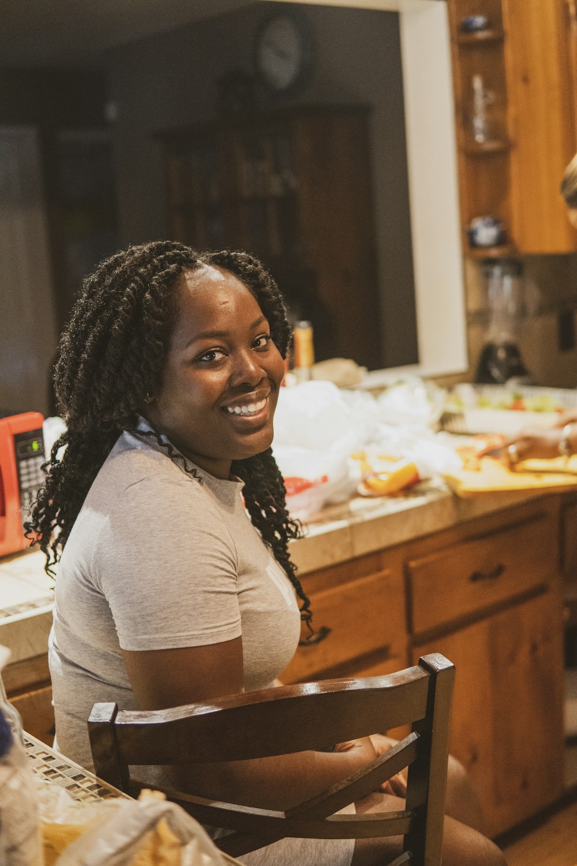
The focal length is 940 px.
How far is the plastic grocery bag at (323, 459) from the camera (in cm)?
220.3
